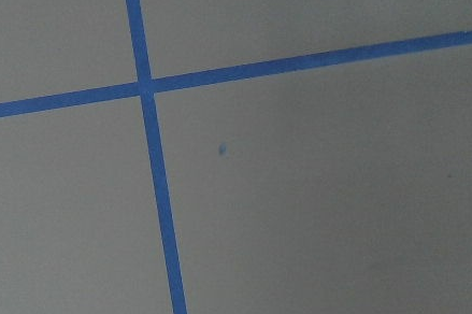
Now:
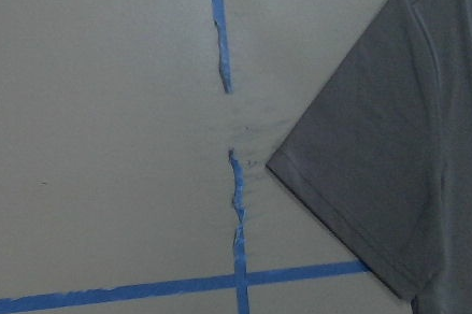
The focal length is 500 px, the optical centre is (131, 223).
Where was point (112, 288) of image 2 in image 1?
out of view
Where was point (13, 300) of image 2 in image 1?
[459, 35]
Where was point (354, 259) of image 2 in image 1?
out of view
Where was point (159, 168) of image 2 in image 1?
out of view
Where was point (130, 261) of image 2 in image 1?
out of view
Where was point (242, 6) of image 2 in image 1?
out of view
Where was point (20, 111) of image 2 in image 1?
out of view
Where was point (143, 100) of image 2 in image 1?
out of view
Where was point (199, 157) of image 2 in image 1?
out of view
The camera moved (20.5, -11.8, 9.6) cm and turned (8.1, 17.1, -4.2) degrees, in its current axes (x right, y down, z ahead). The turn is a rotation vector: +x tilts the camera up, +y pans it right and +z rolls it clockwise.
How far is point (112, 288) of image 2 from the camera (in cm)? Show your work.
Match in image 1: out of view, so can't triangulate
Depth by eye ~ 35.3 cm
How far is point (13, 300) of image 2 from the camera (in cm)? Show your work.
Match in image 1: (459, 35)
Lens distortion: small
Corrected for the turn = (459, 35) rotated by (-8.1, -17.1, 4.2) degrees = (277, 146)
Shift in x = 277 - 13 = 264 px
Pixels from centre = 277 - 131 = 146 px
Depth = (focal length * move right - pixels from centre * move ahead) / shift = (500 * 20.5 - 146 * 9.6) / 264 = (10250 - 1401.6) / 264 = 8848.4 / 264 = 33.5 cm
